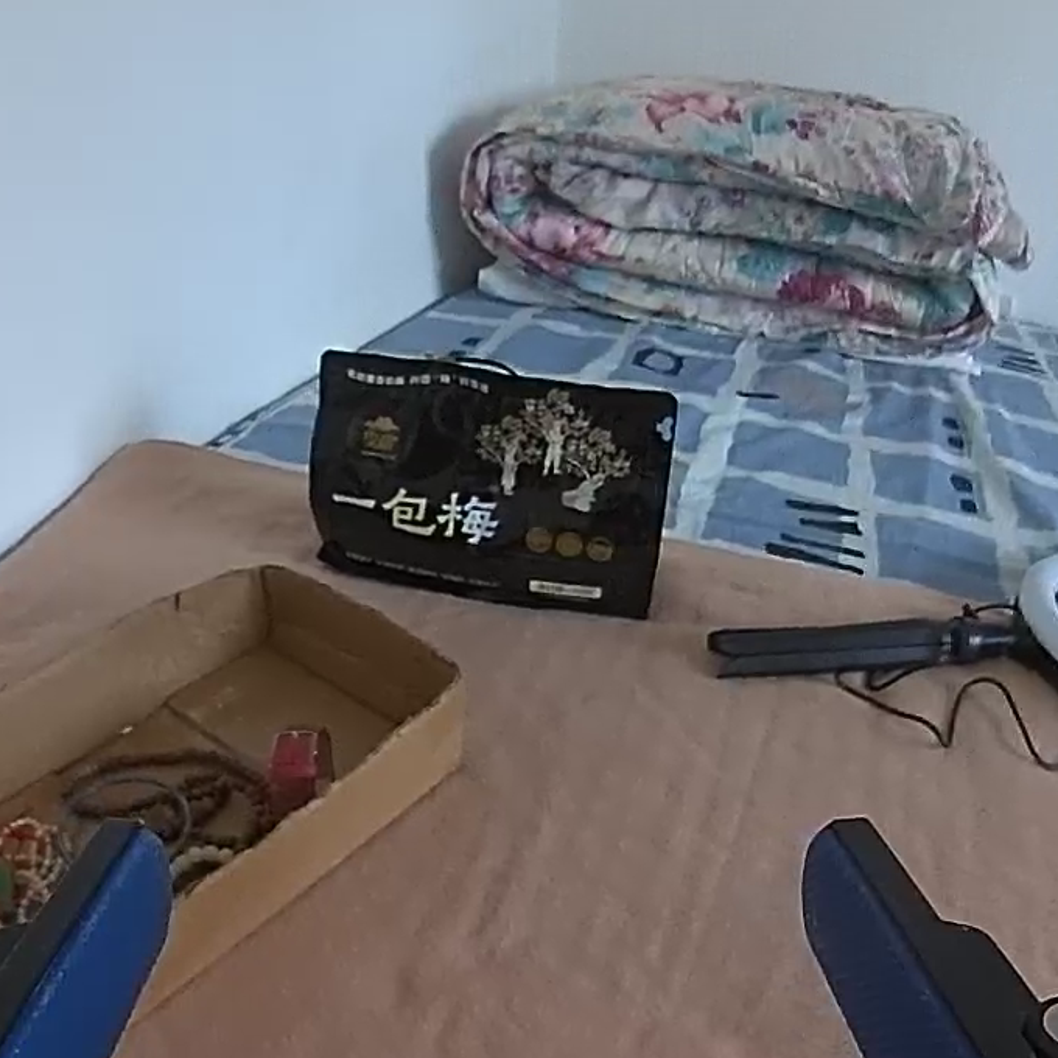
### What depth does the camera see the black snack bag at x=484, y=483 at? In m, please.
0.612 metres

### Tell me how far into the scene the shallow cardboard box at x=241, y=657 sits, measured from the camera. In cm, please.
56.7 centimetres

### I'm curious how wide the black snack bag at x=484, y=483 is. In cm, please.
15.1 centimetres

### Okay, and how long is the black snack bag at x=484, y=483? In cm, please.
23.3 centimetres

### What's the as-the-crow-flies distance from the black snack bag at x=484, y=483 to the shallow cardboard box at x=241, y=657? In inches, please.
7.4 inches

